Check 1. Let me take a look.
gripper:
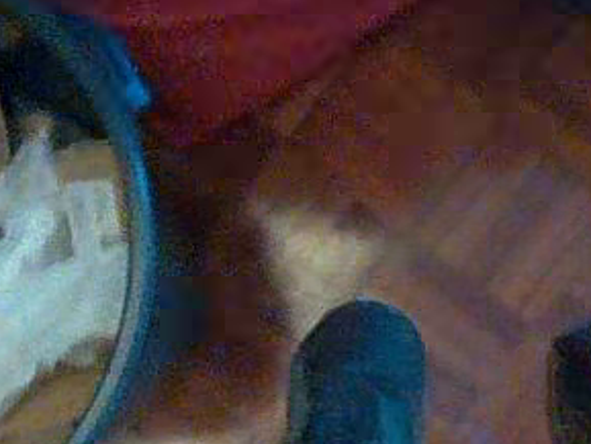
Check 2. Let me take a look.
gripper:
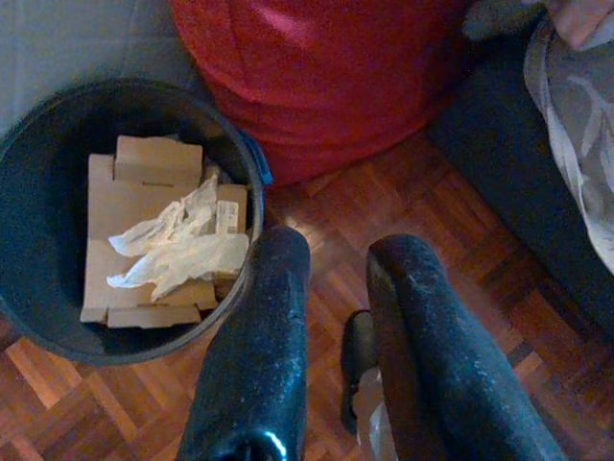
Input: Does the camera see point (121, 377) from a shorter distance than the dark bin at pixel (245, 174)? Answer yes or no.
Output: no
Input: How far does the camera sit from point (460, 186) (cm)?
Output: Around 67.1cm.
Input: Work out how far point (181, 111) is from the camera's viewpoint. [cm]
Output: Point (181, 111) sits about 46.3cm away.
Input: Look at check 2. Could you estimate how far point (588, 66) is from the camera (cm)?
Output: The camera is 36.3cm from point (588, 66).
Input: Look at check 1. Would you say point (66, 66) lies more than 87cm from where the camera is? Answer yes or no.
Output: no
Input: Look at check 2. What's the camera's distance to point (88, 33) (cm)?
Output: It's about 37.3cm away.
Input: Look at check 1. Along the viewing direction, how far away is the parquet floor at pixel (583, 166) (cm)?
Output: 63.9cm, roughly.
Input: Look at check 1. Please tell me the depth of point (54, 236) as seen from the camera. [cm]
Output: Close to 50.4cm.
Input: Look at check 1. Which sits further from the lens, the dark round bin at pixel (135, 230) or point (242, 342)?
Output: Point (242, 342), I'd say.
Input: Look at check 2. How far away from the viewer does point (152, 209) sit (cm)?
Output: Maybe 51.2cm.
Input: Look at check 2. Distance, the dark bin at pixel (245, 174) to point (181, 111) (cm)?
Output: They're about 10.6cm apart.
